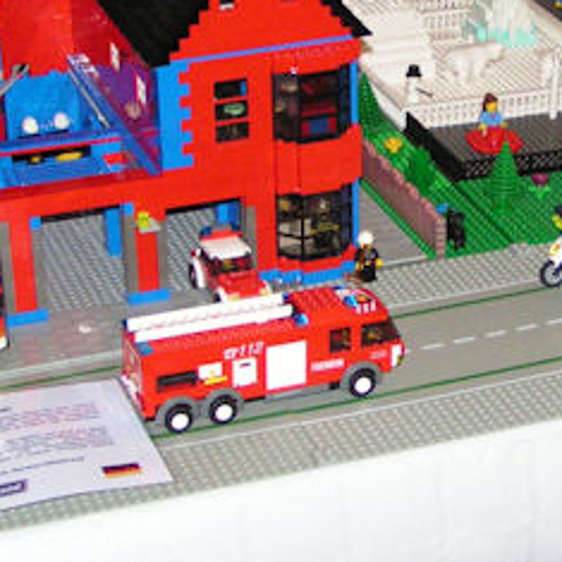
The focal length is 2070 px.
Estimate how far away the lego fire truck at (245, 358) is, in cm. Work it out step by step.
Edge pixels: (121, 379), (400, 333)
True span: about 20.0 cm
Span in the image = sqrt((400 - 121)^2 + (379 - 333)^2) = 283 px
Depth = focal length * true span / span in the image = 2070 * 20.0 / 283 = 146.3 cm
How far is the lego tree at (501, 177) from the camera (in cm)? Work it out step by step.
Edge pixels: (513, 153), (495, 211)
True span: about 5.2 cm
Span in the image = sqrt((513 - 495)^2 + (211 - 153)^2) = 61 px
Depth = focal length * true span / span in the image = 2070 * 5.2 / 61 = 176.5 cm
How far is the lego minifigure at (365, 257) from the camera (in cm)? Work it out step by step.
Edge pixels: (368, 230), (367, 284)
True span: about 4.3 cm
Span in the image = sqrt((368 - 367)^2 + (284 - 230)^2) = 54 px
Depth = focal length * true span / span in the image = 2070 * 4.3 / 54 = 164.8 cm
